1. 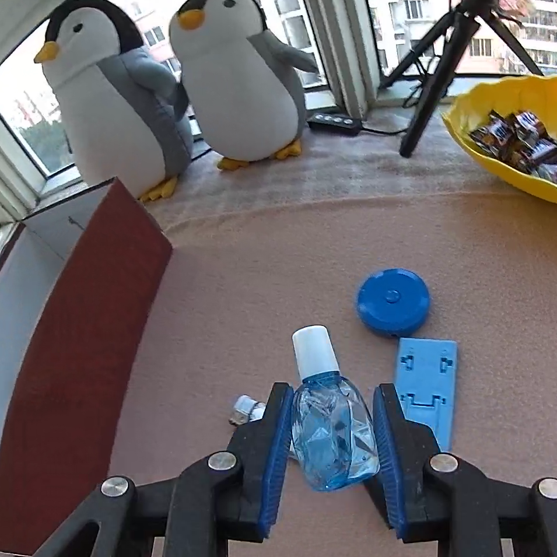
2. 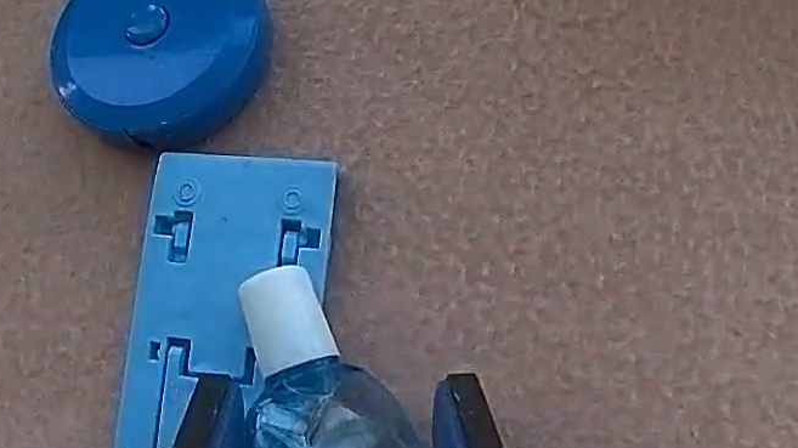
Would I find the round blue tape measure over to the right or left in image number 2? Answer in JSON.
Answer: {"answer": "left"}
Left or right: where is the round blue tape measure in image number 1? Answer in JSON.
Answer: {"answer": "right"}
